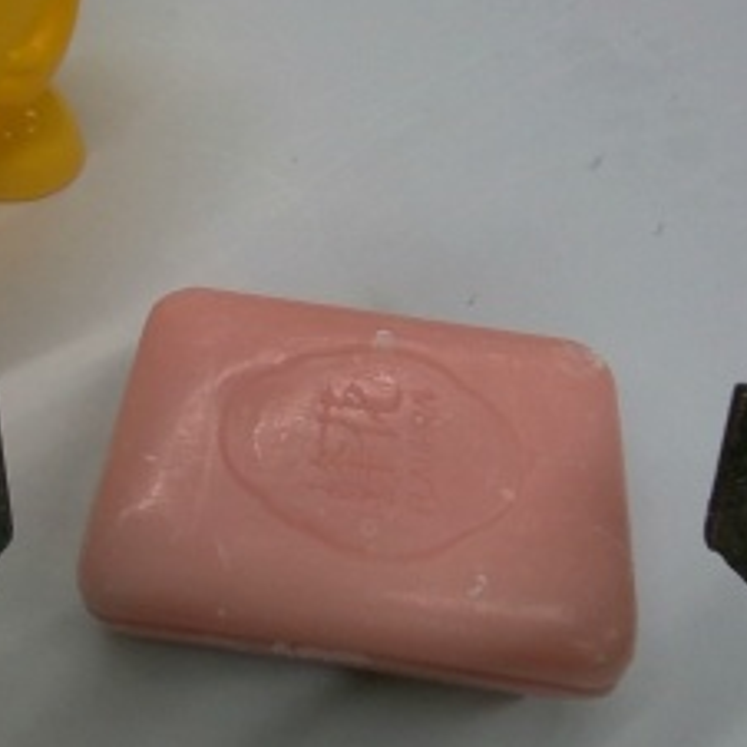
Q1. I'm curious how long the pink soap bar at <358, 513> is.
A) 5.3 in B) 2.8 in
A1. B

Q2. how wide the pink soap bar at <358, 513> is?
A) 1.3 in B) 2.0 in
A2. B

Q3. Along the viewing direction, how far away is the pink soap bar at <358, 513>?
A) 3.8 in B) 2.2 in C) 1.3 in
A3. A

